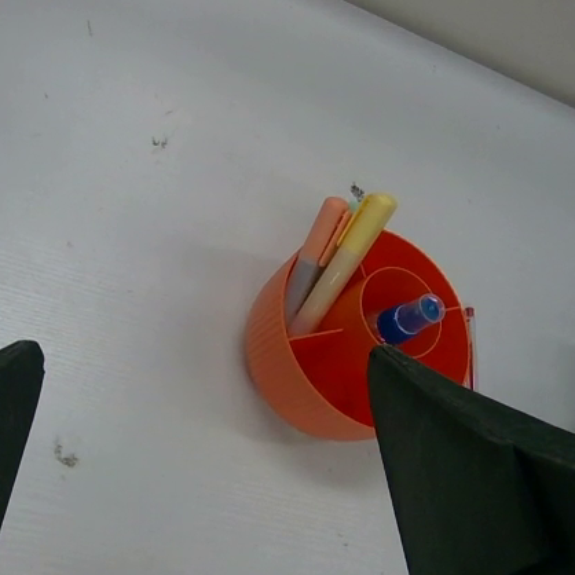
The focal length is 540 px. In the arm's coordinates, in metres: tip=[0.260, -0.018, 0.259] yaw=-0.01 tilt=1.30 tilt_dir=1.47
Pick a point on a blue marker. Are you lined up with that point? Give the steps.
Blue marker: pixel (410, 321)
Where the gripper would land if lowered vertically: (96, 449)
Offset right in the image ≈ 0.157 m
Offset up in the image ≈ 0.064 m
Image right, in the arm's axes = (cos(yaw), sin(yaw)) = (cos(-0.01), sin(-0.01)) = (1.000, -0.010)
Image up, in the arm's axes = (-sin(yaw), cos(yaw)) = (0.010, 1.000)
Move = offset right × image right + offset up × image up = 0.157 × (1.000, -0.010) + 0.064 × (0.010, 1.000) = (0.158, 0.062) m
Goal = tip + move = (0.260, -0.018) + (0.158, 0.062) = (0.418, 0.044) m
Length of the move = √(0.158² + 0.062²) = 0.170 m
Lined up (within 0.02 m)? 0.170 ≥ 0.02, so no
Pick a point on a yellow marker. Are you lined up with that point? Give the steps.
Yellow marker: pixel (347, 255)
Where the gripper would land if lowered vertically: (96, 449)
Offset right in the image ≈ 0.132 m
Offset up in the image ≈ 0.111 m
Image right, in the arm's axes = (cos(yaw), sin(yaw)) = (cos(-0.01), sin(-0.01)) = (1.000, -0.010)
Image up, in the arm's axes = (-sin(yaw), cos(yaw)) = (0.010, 1.000)
Move = offset right × image right + offset up × image up = 0.132 × (1.000, -0.010) + 0.111 × (0.010, 1.000) = (0.133, 0.110) m
Goal = tip + move = (0.260, -0.018) + (0.133, 0.110) = (0.393, 0.092) m
Length of the move = √(0.133² + 0.110²) = 0.173 m
Lined up (within 0.02 m)? 0.173 ≥ 0.02, so no
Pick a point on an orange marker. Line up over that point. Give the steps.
Orange marker: pixel (315, 245)
Where the gripper would land if lowered vertically: (96, 449)
Offset right in the image ≈ 0.115 m
Offset up in the image ≈ 0.120 m
Image right, in the arm's axes = (cos(yaw), sin(yaw)) = (cos(-0.01), sin(-0.01)) = (1.000, -0.010)
Image up, in the arm's axes = (-sin(yaw), cos(yaw)) = (0.010, 1.000)
Move = offset right × image right + offset up × image up = 0.115 × (1.000, -0.010) + 0.120 × (0.010, 1.000) = (0.116, 0.119) m
Goal = tip + move = (0.260, -0.018) + (0.116, 0.119) = (0.376, 0.101) m
Length of the move = √(0.116² + 0.119²) = 0.166 m
Lined up to begin with (within 0.02 m)? 0.166 ≥ 0.02, so no
